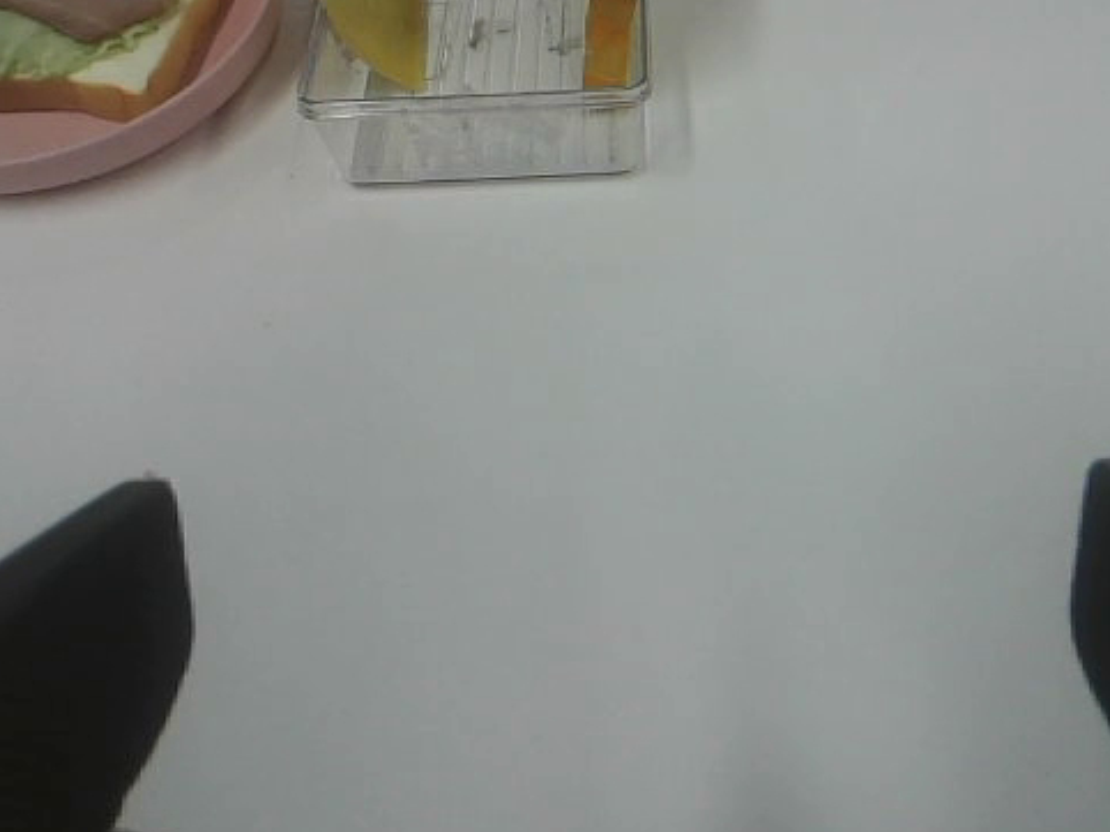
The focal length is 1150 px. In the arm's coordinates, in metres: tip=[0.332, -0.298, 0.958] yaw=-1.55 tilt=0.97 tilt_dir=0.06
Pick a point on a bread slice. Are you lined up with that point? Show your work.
Bread slice: at (127, 84)
Spot straight below the gripper: below the picture
Error right in the picture: about -0.207 m
Error up in the picture: about 0.286 m
Picture right, in the arm's axes = (cos(yaw), sin(yaw)) = (cos(-1.55), sin(-1.55)) = (0.021, -1.000)
Picture up, in the arm's axes = (-sin(yaw), cos(yaw)) = (1.000, 0.021)
Move = error right * picture right + error up * picture up = -0.207 * (0.021, -1.000) + 0.286 * (1.000, 0.021) = (0.282, 0.213) m
Target = tip + move = (0.332, -0.298) + (0.282, 0.213) = (0.614, -0.085) m
Distance to move = sqrt(0.282^2 + 0.213^2) = 0.353 m
Lined up (within 0.02 m)? 0.353 >= 0.02, so no
